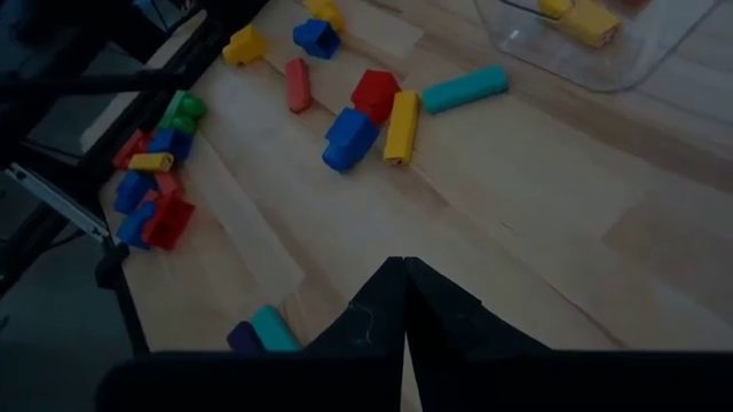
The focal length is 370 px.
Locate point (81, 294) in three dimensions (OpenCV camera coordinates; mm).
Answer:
(-1517, 459, 1939)

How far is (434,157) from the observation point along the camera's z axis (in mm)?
345

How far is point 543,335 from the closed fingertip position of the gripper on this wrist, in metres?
0.194

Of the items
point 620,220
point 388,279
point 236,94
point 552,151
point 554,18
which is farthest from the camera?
point 236,94

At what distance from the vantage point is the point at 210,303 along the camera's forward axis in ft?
1.304

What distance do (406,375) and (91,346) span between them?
81.14 inches

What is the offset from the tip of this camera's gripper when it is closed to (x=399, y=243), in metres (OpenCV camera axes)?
(0.016, 0.013, 0.219)

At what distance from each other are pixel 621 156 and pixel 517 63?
0.129m

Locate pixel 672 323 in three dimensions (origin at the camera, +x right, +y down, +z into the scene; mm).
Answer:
(187, 71, 226)

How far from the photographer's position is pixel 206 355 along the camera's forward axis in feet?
0.115

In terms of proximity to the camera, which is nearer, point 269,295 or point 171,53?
point 269,295

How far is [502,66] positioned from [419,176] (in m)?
0.123

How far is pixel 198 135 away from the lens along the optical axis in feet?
1.731

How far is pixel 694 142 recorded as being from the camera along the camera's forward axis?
258mm

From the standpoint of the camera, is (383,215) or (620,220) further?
(383,215)

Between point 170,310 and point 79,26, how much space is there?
71.3 cm

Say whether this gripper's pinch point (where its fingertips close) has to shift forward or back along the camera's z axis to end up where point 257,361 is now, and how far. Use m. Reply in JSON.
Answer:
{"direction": "back", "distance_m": 0.075}

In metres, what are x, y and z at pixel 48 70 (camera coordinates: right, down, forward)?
(-0.656, -0.281, 0.753)

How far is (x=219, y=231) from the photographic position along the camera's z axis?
0.434 metres

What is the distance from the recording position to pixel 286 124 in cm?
45.4

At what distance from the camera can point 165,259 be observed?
0.458m

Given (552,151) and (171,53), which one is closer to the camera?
(552,151)

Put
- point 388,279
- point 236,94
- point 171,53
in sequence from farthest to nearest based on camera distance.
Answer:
point 171,53 → point 236,94 → point 388,279

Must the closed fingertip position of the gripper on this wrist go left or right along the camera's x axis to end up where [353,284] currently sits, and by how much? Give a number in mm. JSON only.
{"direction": "left", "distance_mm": 25}

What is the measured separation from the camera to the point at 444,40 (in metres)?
0.394

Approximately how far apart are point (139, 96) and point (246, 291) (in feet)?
1.382

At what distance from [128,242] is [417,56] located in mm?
412
